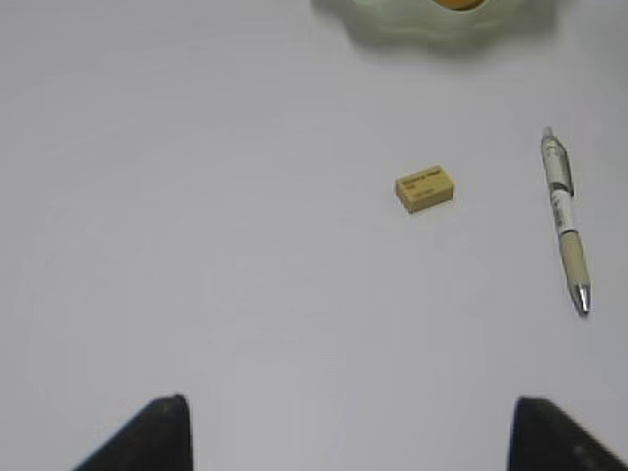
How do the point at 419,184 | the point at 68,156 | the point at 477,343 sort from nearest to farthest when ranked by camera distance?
1. the point at 477,343
2. the point at 419,184
3. the point at 68,156

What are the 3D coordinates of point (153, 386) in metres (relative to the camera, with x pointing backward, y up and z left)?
(-0.384, -0.079, 0.083)

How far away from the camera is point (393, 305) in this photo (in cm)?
41.1

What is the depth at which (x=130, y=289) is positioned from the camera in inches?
16.75

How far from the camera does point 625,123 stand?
1.646 feet

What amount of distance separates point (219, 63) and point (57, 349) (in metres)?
0.258

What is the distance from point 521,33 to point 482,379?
0.309m

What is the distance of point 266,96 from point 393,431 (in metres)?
0.272

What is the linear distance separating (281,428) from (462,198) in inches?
7.44

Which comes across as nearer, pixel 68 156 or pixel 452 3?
pixel 68 156

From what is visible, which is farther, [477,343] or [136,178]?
[136,178]

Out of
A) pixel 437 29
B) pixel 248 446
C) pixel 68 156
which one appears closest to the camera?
pixel 248 446

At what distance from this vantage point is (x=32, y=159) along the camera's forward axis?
1.633ft

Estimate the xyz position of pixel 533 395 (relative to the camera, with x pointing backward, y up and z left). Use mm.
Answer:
(-373, -82, -112)

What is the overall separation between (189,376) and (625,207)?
0.282 m

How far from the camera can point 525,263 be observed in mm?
427

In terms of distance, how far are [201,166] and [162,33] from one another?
156 mm

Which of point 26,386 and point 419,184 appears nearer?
point 26,386

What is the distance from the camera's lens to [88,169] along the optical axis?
490mm

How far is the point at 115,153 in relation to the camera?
50.0 cm

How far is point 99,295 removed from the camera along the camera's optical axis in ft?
1.388

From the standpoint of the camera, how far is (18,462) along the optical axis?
1.179ft

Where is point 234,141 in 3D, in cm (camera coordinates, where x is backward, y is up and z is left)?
(-50.4, 6.4, 5.4)
